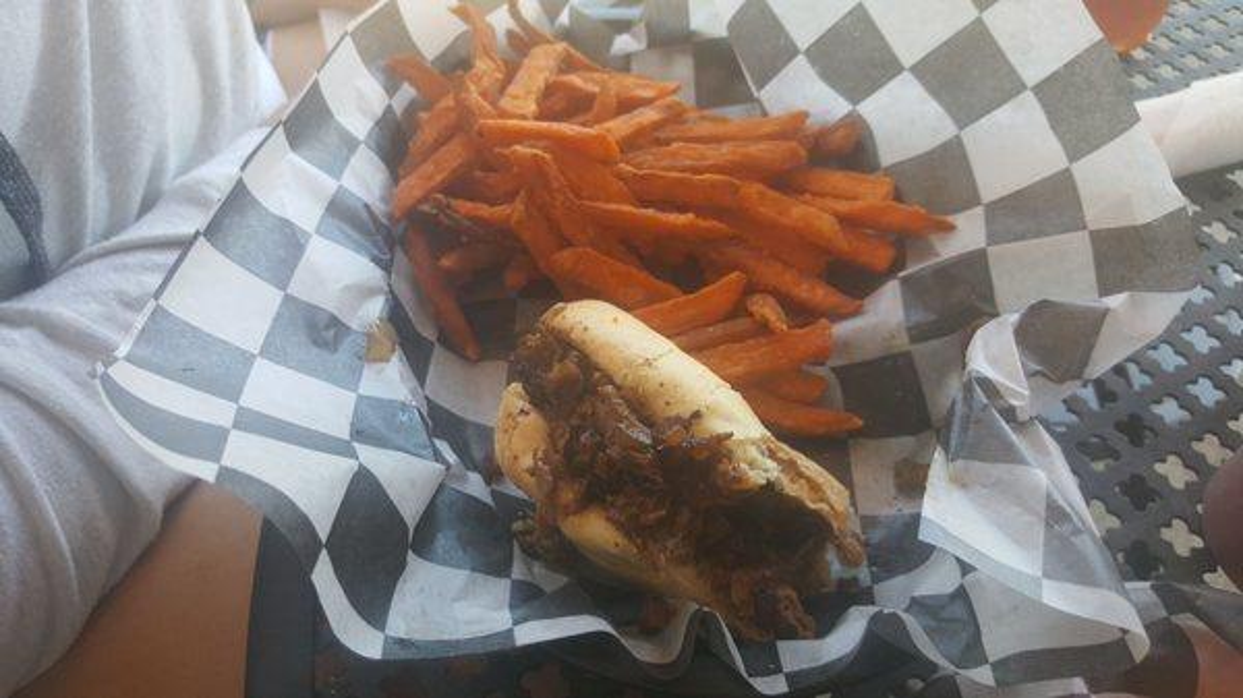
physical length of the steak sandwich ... 130 millimetres
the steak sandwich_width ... 75 millimetres
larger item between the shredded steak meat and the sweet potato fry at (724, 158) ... the shredded steak meat
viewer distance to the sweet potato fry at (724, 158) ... 534 millimetres
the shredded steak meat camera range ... 413 millimetres
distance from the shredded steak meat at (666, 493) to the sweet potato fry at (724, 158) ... 178 millimetres
